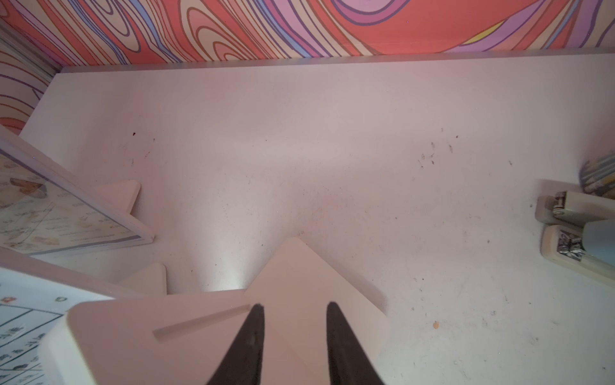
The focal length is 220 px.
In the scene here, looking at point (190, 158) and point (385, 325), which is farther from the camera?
point (190, 158)

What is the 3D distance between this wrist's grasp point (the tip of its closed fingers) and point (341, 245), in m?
0.21

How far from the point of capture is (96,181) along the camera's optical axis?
387mm

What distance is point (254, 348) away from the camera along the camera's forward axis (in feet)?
0.24

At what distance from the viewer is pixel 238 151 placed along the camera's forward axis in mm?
369

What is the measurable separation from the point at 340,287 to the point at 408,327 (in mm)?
85

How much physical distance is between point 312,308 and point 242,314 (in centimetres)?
9.9

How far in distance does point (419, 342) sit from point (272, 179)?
26.9 centimetres

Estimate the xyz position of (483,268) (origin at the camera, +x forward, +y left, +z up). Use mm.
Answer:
(260, -226, -85)

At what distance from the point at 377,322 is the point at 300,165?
0.22 meters

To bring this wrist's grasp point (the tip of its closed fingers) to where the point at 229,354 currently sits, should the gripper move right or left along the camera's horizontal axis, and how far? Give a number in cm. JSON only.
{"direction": "left", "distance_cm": 2.2}

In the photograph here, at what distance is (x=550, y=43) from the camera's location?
361 mm

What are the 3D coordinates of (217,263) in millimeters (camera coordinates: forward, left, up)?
(307, 114, -95)

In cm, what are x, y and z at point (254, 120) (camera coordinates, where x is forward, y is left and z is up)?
(38.8, 7.7, 12.1)

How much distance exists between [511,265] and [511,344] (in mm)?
79

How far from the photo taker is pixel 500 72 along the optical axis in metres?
0.35

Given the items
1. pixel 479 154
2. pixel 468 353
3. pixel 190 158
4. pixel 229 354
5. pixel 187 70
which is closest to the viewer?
pixel 229 354

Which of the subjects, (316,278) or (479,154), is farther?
(479,154)

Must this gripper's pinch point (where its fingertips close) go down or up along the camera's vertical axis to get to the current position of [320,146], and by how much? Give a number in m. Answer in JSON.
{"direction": "up", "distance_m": 0.120}

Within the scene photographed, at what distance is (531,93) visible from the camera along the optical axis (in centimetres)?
32.9

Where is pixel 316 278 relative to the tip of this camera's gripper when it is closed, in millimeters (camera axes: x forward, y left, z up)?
(187, -24, -54)

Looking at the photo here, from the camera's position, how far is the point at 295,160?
348 mm

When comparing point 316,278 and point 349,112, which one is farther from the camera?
point 349,112

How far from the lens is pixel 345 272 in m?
0.28

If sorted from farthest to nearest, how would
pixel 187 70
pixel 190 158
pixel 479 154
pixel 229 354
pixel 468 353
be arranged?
pixel 187 70 → pixel 190 158 → pixel 479 154 → pixel 468 353 → pixel 229 354

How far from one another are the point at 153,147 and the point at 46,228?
0.18 meters

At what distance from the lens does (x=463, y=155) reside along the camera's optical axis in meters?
0.31
